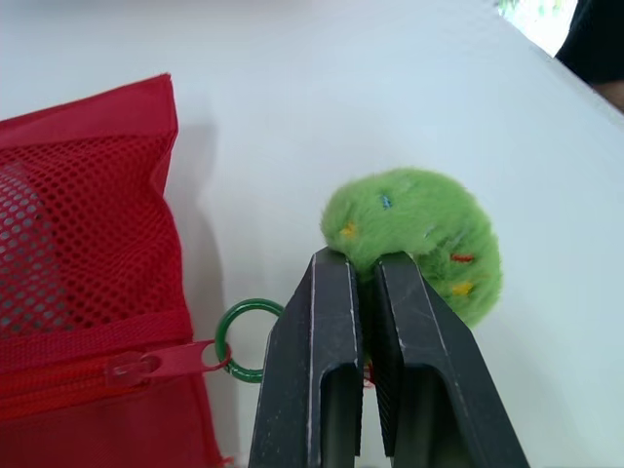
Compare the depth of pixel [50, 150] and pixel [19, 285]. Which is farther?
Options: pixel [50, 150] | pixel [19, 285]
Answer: pixel [50, 150]
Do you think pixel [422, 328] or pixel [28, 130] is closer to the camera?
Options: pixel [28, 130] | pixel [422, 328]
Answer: pixel [422, 328]
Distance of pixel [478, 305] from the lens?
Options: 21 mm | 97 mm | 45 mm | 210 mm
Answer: 97 mm
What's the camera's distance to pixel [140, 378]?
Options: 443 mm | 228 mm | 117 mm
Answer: 117 mm
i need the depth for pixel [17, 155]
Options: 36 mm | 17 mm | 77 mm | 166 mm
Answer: 166 mm
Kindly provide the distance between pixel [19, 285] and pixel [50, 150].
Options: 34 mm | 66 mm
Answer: 66 mm
